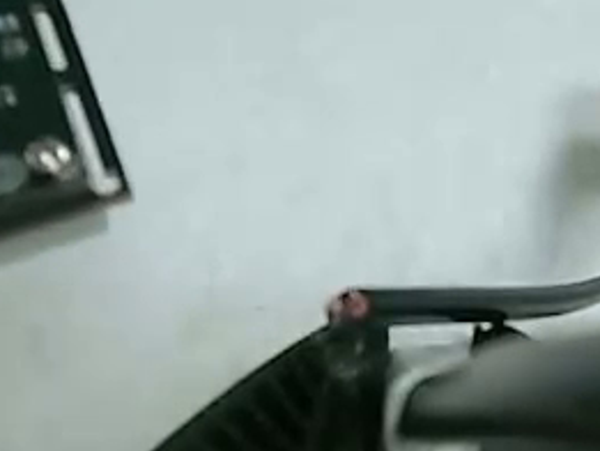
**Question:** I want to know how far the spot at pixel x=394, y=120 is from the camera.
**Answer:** 29.2 centimetres.

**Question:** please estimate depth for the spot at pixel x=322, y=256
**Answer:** 27.2 centimetres.

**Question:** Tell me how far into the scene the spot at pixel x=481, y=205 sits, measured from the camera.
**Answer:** 26.9 centimetres.

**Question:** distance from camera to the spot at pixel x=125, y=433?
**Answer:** 25.7 centimetres.

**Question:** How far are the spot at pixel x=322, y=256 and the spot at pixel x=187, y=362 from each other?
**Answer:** 4.2 centimetres.

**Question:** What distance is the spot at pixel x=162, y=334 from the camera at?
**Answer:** 27.1 centimetres.

